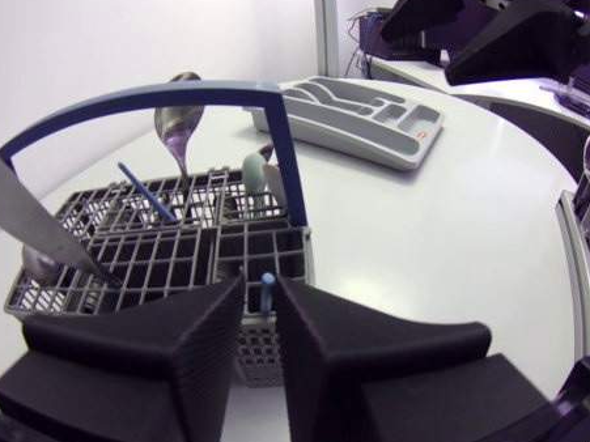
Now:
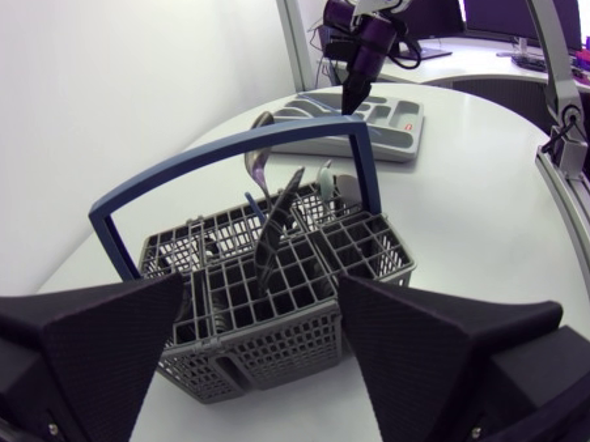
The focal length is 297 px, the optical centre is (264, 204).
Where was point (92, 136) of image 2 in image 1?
[86, 86]
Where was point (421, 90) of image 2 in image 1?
[449, 101]
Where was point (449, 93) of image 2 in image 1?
[481, 112]
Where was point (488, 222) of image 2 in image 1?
[480, 267]
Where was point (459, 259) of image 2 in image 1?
[428, 305]
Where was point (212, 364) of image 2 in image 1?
hidden
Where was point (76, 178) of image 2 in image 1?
hidden
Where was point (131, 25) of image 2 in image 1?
out of view
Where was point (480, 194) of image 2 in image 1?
[481, 229]
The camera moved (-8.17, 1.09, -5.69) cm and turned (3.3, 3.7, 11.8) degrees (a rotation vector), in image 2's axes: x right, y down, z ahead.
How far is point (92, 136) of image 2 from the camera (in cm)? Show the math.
Match in image 1: (86, 86)
Lens distortion: too large to triangulate
Depth: about 57.7 cm
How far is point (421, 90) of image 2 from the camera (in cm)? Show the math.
Match in image 1: (449, 101)
Lens distortion: too large to triangulate
Depth: about 81.7 cm
